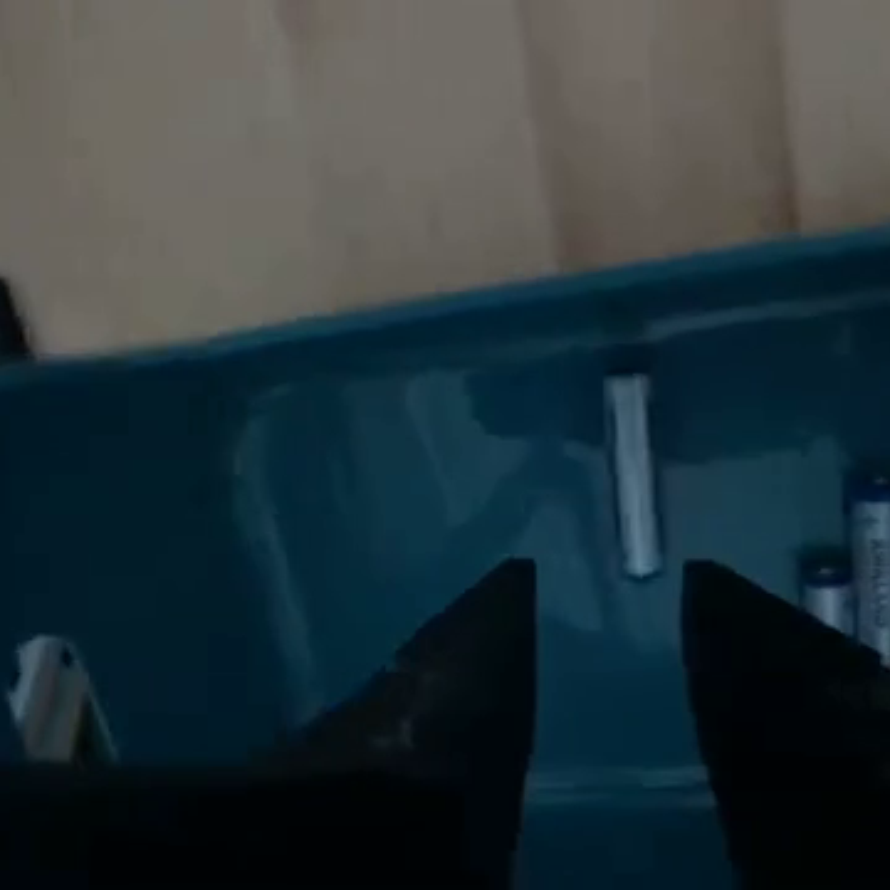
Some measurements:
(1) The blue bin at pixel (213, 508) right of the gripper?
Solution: Nope.
